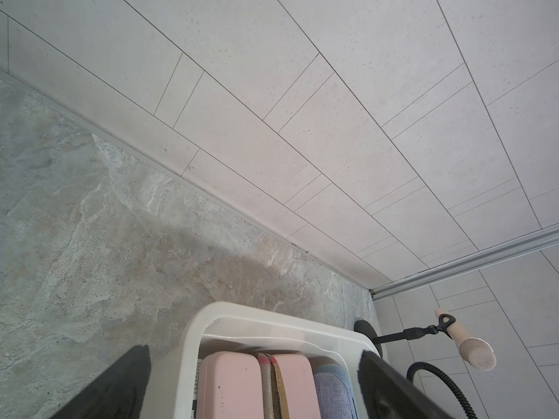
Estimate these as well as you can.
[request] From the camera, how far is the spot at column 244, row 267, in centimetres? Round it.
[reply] I'd say 48 cm.
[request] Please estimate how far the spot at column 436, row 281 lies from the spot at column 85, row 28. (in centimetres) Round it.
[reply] Roughly 102 cm.
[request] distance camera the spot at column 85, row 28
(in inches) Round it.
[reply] Around 13 in.
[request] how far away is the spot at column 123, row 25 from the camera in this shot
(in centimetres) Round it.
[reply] Depth: 32 cm.
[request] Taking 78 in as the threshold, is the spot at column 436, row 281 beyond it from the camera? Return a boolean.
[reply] false
